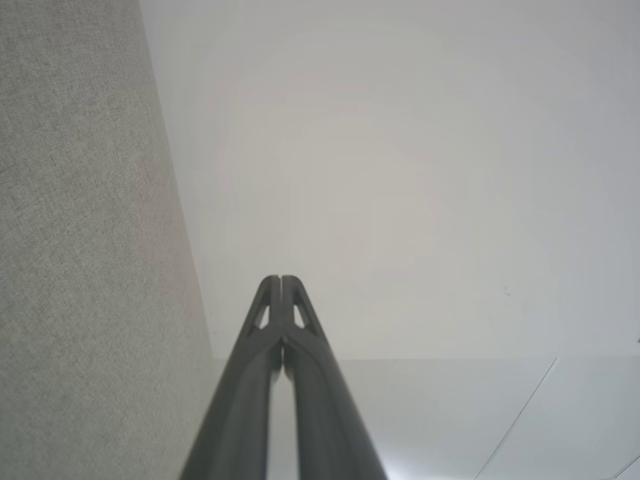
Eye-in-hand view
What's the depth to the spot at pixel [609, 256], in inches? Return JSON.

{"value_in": 23.8}

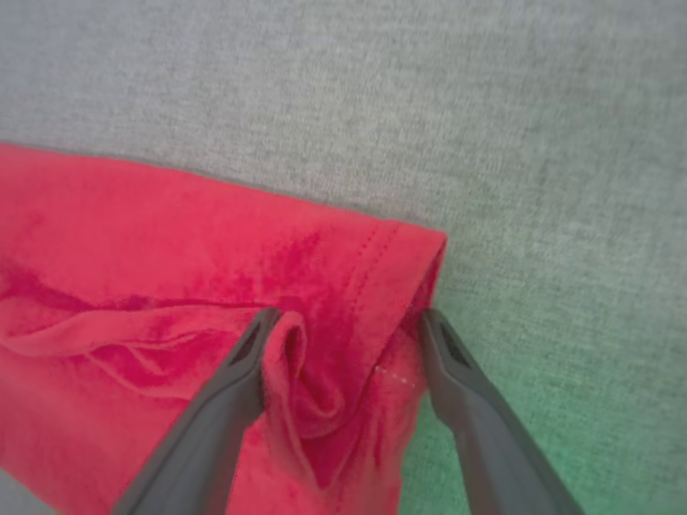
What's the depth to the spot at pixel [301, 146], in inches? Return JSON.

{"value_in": 4.8}

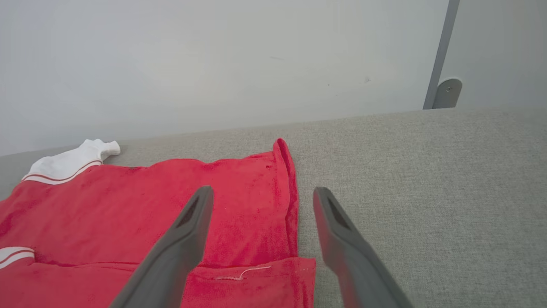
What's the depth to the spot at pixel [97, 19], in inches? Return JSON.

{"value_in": 15.9}

